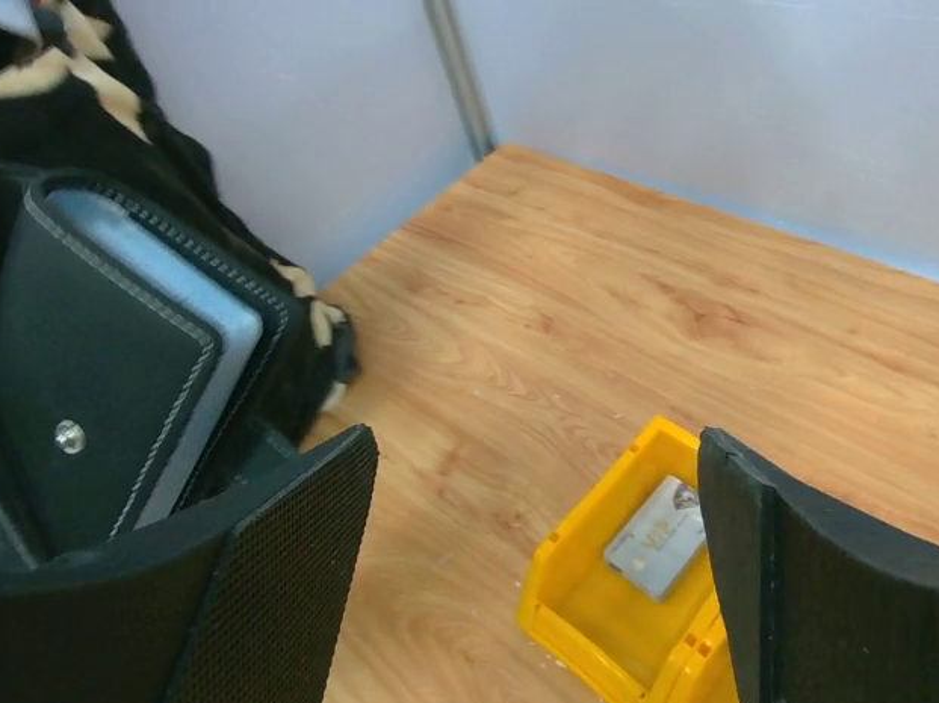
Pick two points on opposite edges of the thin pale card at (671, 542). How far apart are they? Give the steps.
True span ≈ 5.2 cm
Opposite edges: (635, 515), (692, 558)
Apparent span = sqrt((692 - 635)^2 + (558 - 515)^2) = 71 px
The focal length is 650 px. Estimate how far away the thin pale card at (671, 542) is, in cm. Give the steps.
Depth = focal length * true span / apparent span = 650 * 5.2 / 71 = 47.6 cm
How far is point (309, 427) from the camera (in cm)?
64.2
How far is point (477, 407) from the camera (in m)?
0.628
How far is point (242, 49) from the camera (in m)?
0.645
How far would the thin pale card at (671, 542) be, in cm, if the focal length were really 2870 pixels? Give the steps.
Depth = focal length * true span / apparent span = 2870 * 5.2 / 71 = 210.2 cm
